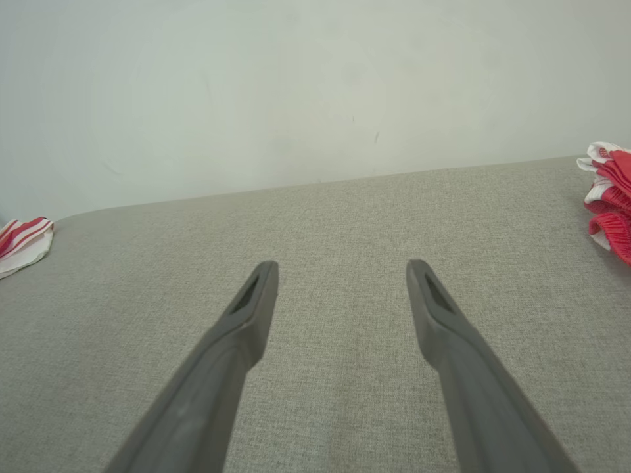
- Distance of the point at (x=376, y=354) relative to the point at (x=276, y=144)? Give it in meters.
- 0.466 meters.
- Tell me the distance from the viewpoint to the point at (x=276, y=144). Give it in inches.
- 22.9 inches.
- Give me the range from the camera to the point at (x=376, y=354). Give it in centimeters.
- 19.3 centimeters.
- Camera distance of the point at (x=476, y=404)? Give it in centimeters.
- 6.2 centimeters.
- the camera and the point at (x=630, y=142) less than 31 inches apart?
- Yes.
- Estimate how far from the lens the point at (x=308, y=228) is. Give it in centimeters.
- 32.2 centimeters.
